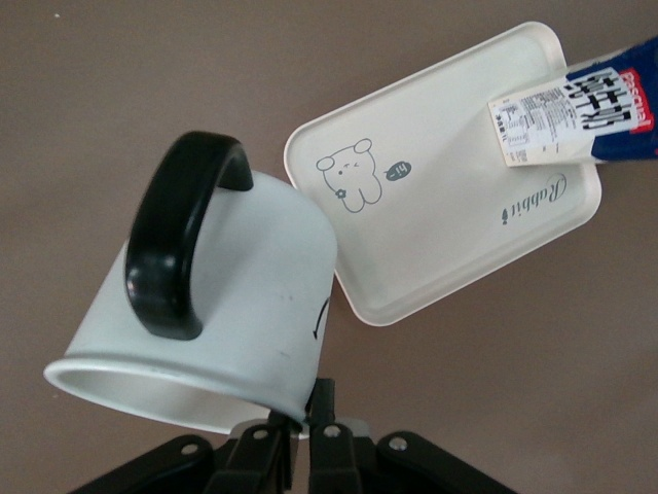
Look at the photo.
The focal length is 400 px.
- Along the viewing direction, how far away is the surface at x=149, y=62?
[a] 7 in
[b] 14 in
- [b]
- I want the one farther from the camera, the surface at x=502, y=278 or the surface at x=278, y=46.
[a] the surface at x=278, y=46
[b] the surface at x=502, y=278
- [b]
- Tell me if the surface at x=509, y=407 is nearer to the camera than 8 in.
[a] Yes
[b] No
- [b]
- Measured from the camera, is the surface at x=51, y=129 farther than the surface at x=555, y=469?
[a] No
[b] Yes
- [a]
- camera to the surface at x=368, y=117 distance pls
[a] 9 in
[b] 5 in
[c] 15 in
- [c]
